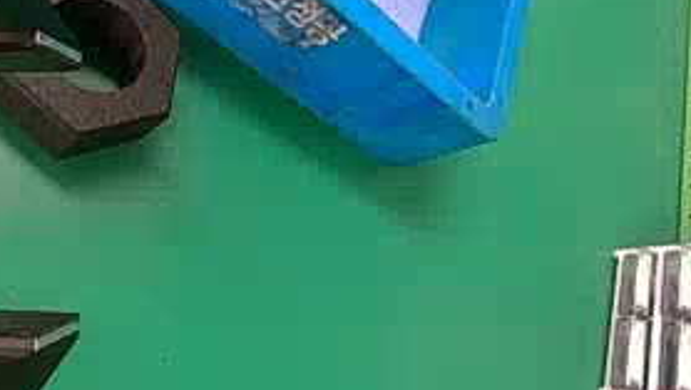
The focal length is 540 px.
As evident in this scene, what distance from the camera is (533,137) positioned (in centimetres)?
57.7

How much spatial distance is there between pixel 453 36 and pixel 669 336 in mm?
371

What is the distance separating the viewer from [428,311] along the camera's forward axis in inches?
17.28

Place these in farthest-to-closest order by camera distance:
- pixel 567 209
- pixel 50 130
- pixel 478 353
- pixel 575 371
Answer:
pixel 567 209
pixel 575 371
pixel 478 353
pixel 50 130

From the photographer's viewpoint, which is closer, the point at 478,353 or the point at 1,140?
the point at 1,140

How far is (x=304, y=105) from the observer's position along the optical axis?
15.57 inches

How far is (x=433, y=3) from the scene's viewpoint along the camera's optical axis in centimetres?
48.5

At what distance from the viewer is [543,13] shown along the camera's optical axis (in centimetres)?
63.8

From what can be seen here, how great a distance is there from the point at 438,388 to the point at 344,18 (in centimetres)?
29.2

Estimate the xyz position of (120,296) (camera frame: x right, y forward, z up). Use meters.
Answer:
(-0.125, 0.291, -0.057)

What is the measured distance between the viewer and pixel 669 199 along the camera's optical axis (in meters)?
0.760

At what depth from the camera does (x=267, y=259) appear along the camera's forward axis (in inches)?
13.95

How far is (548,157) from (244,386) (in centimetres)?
41.2

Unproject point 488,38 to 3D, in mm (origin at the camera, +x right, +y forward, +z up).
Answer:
(105, 402, 116)

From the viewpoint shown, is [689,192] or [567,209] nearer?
[567,209]

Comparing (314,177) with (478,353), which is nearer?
(314,177)

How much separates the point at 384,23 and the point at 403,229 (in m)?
0.182

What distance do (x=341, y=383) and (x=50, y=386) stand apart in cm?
18.8

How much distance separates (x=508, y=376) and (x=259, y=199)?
0.287m

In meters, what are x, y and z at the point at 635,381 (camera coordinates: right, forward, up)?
(0.287, 0.550, -0.186)

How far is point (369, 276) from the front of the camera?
407 mm

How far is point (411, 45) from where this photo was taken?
320 millimetres

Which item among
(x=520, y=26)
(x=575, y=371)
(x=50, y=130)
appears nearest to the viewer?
(x=50, y=130)
